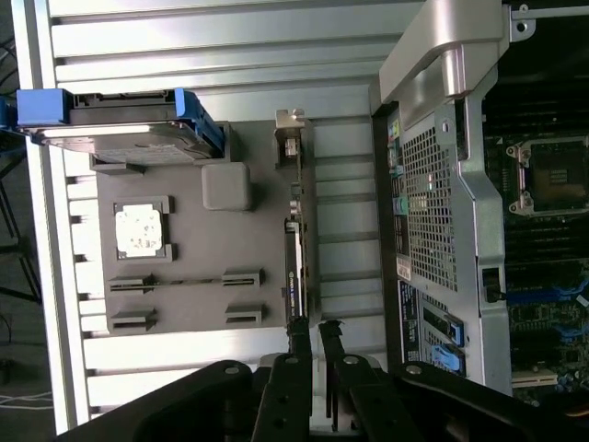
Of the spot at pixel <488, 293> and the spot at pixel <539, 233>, the spot at pixel <539, 233> is lower.
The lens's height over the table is 37.1 centimeters.
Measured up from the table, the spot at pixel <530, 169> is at 1.9 centimeters.
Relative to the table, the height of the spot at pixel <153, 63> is 0.0 centimeters.
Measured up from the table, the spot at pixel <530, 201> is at 2.1 centimeters.
